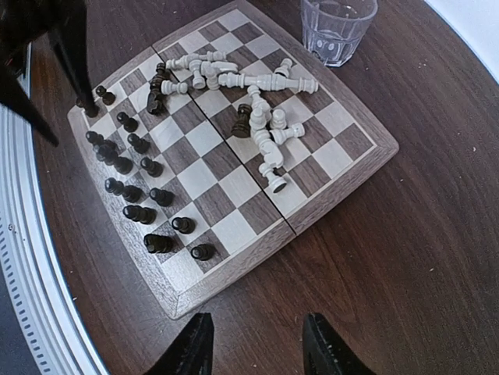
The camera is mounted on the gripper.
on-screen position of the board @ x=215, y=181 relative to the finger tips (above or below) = above
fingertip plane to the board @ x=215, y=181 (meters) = 0.164
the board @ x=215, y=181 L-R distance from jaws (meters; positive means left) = 0.038
